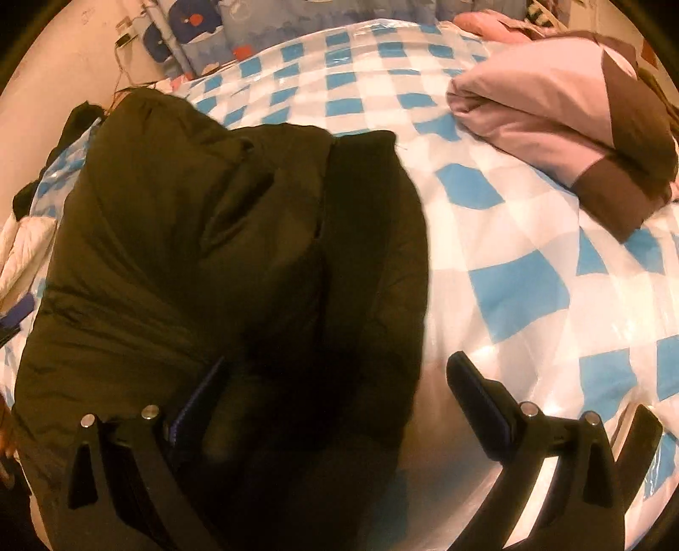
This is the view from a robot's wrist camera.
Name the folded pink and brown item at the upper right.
A folded blanket or bedding
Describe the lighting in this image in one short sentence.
The scene has warm indoor lighting, with the dark fabric in deep shadow.
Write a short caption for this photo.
Dark padded garment on a checked bed
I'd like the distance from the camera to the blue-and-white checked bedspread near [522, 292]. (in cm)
Somewhere near 12.6 centimetres.
